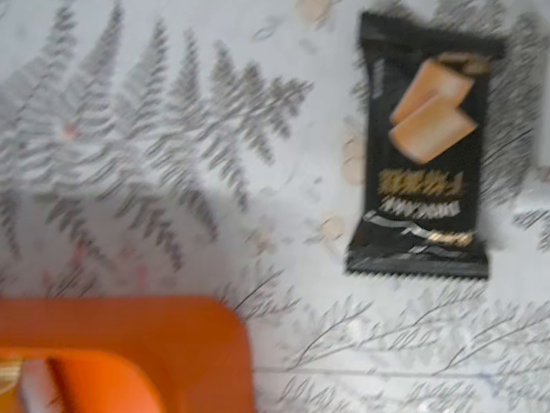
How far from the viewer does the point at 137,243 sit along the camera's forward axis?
0.216 m

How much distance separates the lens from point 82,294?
22.6 cm

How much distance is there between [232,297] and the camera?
0.203m

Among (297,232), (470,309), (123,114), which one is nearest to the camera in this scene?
(470,309)

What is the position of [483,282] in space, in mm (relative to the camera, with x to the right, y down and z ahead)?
(80, 27, 166)

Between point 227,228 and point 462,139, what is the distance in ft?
0.328

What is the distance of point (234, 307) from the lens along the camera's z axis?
0.203 metres

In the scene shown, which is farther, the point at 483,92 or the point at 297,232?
the point at 297,232

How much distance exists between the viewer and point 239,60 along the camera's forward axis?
7.69 inches

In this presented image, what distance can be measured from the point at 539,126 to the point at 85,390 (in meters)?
0.212

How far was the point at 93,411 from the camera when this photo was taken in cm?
22.5

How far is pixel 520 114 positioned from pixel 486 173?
0.023 meters

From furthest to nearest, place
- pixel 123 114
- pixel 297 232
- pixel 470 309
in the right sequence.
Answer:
pixel 123 114 → pixel 297 232 → pixel 470 309

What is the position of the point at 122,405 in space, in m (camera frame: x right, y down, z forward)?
(-0.062, 0.081, 0.220)

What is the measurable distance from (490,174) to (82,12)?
0.557 feet

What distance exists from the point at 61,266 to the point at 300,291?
0.341ft

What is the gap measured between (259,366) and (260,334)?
0.013m

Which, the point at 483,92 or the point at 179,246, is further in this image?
the point at 179,246

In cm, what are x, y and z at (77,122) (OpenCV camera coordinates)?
(-7.5, -3.0, 22.0)

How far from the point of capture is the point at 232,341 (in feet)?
0.618

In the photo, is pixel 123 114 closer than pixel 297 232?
No

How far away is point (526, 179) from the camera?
0.493ft

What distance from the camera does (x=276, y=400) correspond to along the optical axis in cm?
19.9
